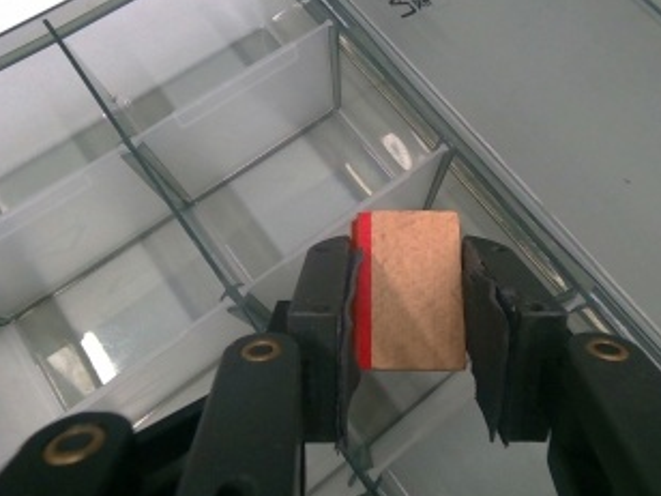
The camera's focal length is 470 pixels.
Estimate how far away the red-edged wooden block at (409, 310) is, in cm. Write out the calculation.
Physical size ≈ 2.9 cm
Opposite edges: (409, 211), (409, 370)
Apparent size = 370 - 211 = 159 px
Distance = focal length × physical size / apparent size = 470 × 2.9 / 159 = 8.6 cm
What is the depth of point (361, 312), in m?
0.086
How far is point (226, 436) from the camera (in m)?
0.050
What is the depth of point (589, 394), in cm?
6.0
